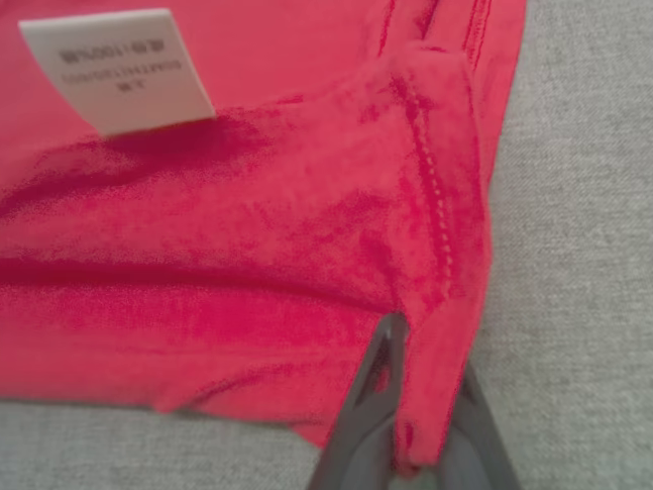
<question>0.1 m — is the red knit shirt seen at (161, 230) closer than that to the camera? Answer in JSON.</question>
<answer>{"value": false}</answer>
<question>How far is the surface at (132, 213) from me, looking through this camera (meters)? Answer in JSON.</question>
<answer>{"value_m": 0.138}</answer>
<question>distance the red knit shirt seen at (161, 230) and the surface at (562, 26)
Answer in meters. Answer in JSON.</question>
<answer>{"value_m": 0.130}</answer>
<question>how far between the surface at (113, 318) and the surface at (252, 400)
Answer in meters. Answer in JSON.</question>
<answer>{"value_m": 0.047}</answer>
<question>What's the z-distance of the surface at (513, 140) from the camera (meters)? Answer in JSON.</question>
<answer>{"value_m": 0.126}</answer>
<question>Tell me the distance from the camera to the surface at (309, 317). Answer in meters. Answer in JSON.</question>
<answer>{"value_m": 0.114}</answer>
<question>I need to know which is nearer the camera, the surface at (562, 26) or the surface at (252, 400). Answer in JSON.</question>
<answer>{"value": "surface at (252, 400)"}</answer>
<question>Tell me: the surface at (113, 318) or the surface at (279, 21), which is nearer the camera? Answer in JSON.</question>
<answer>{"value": "surface at (113, 318)"}</answer>
